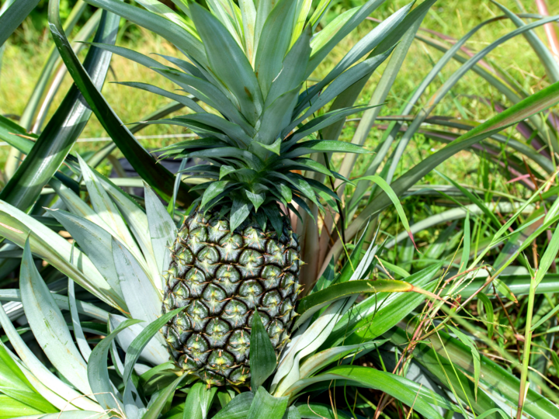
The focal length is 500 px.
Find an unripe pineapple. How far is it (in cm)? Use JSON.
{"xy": [228, 294], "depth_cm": 46.8}
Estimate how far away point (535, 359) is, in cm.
60.9
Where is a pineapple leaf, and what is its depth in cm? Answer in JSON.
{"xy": [379, 384], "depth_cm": 42.3}
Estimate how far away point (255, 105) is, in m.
0.44
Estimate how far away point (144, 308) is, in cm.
52.6
